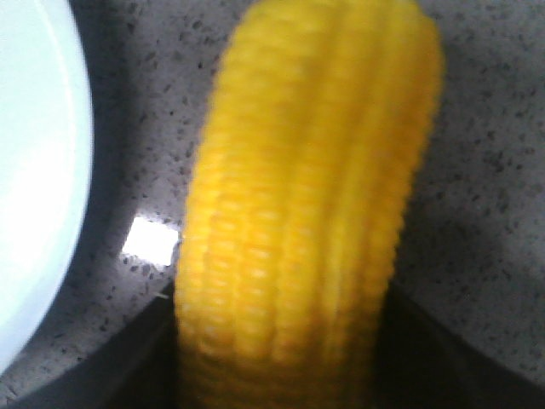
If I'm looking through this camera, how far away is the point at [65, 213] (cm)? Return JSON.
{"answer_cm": 11.0}

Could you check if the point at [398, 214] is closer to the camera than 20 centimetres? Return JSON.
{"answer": true}

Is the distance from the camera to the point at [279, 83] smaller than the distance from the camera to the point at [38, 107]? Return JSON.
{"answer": true}

